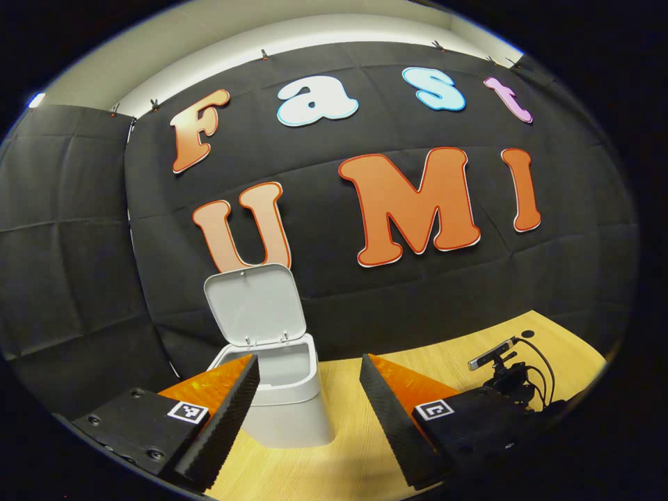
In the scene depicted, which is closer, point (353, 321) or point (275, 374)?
point (275, 374)

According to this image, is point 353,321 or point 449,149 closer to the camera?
point 449,149

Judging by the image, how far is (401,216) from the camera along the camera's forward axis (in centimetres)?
55.8

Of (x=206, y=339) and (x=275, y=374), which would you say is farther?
(x=206, y=339)

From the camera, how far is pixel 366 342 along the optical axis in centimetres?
68.7

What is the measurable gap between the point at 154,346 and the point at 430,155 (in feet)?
3.933

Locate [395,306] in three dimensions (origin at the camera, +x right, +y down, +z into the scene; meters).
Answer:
(0.190, 0.190, 0.639)

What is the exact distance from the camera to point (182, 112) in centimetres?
54.0

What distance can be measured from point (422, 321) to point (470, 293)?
0.629 ft

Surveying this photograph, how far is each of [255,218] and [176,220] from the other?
31.4cm

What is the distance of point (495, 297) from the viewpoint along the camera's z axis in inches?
24.52

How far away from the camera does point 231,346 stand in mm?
466

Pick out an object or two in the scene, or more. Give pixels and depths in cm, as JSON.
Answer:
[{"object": "open-lidded garbage bin", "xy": [285, 396], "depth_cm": 27.4}]

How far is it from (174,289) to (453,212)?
0.943 metres

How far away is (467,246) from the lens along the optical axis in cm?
57.2

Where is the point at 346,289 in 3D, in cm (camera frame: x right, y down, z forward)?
(3.6, 12.4, 62.4)

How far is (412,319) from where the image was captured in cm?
65.4

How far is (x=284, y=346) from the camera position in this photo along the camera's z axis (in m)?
0.468
